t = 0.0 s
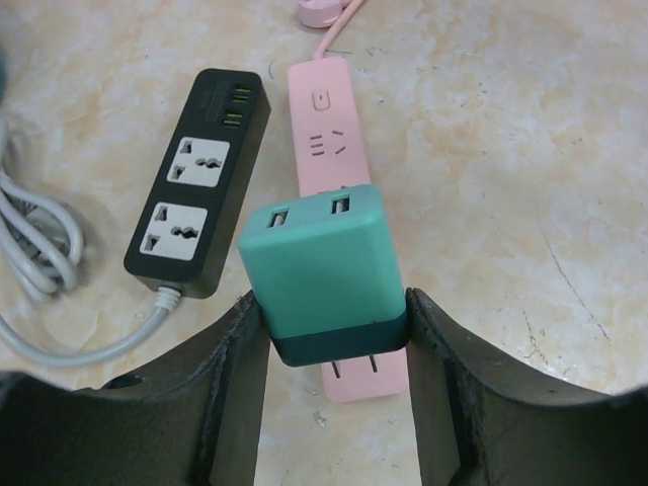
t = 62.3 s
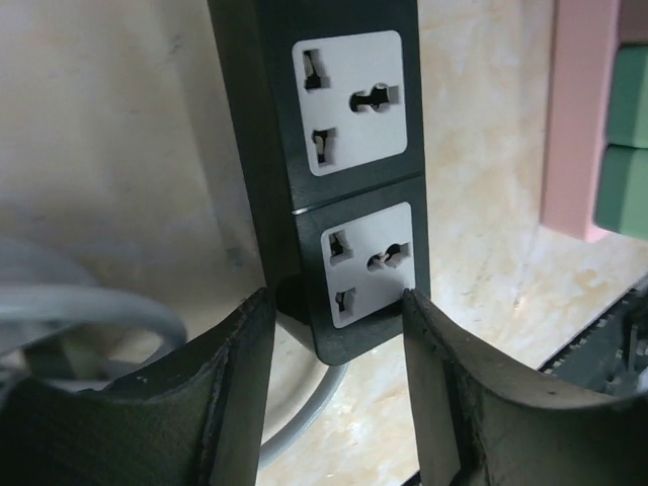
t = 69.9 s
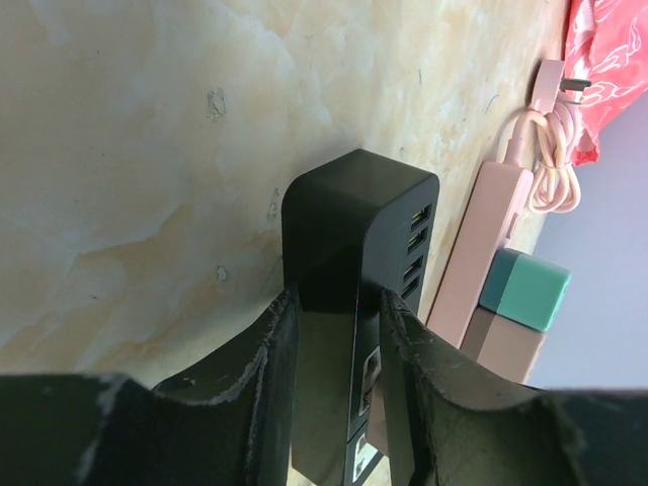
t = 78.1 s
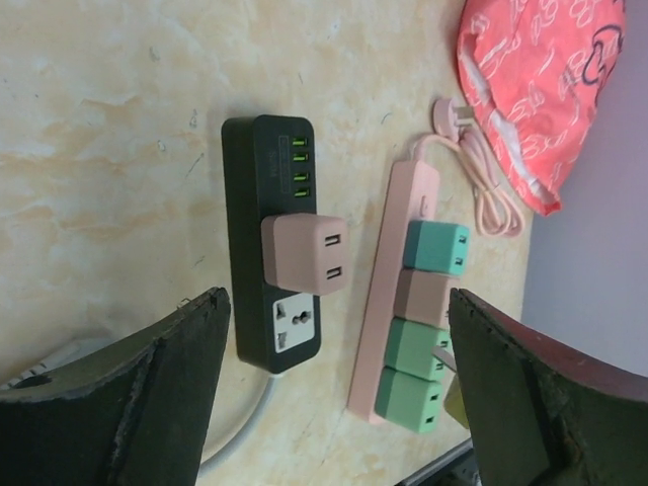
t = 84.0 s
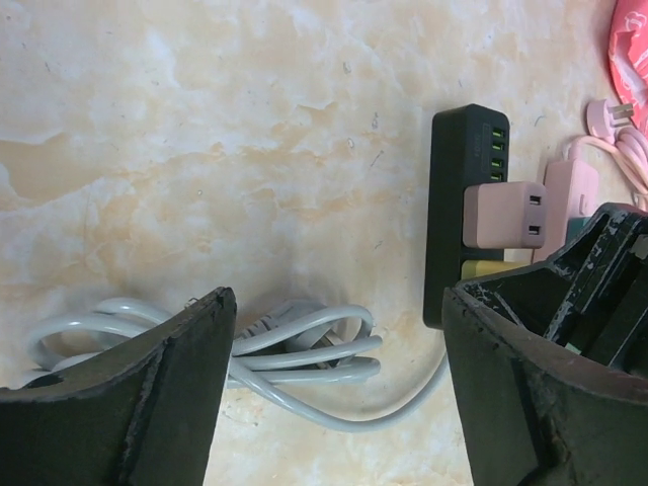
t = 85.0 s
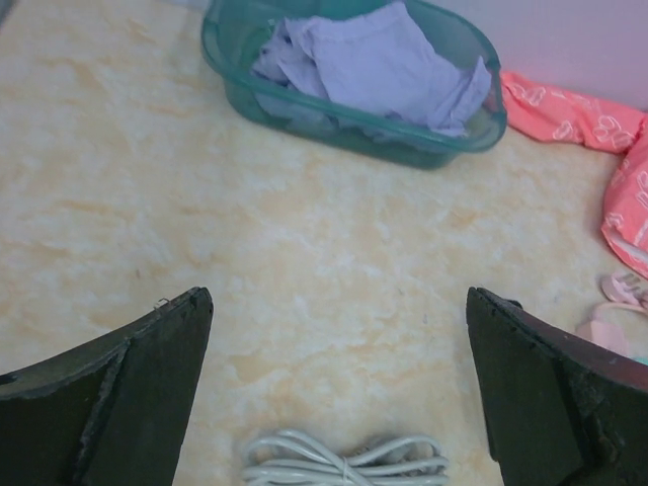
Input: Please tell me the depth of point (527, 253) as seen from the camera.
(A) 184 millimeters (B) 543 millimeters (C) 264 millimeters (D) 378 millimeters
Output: B
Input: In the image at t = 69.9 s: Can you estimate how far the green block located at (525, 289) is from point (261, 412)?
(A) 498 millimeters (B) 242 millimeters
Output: B
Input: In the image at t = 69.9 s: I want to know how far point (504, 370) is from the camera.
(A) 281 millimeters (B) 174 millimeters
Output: A
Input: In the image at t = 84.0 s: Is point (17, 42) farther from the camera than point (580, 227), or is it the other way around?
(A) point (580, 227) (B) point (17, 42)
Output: A
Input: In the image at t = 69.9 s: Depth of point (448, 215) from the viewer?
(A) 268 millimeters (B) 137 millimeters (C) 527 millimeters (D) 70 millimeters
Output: A
